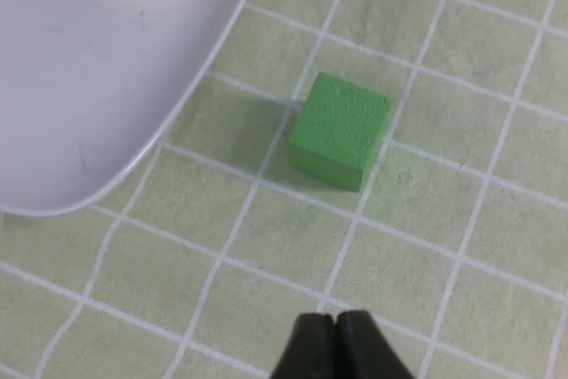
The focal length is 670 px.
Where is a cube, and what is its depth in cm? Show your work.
Pixel: (341, 129)
Opposite edges: (318, 178), (356, 84)
Size in pixels = sqrt((356 - 318)**2 + (178 - 84)**2) = 101 px
Real size ~ 4.4 cm
Distance from the camera = focal length * real size / size in pixels = 670 * 4.4 / 101 = 29.2 cm
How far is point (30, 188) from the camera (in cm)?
29.5
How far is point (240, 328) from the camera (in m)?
0.286
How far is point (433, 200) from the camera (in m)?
0.302
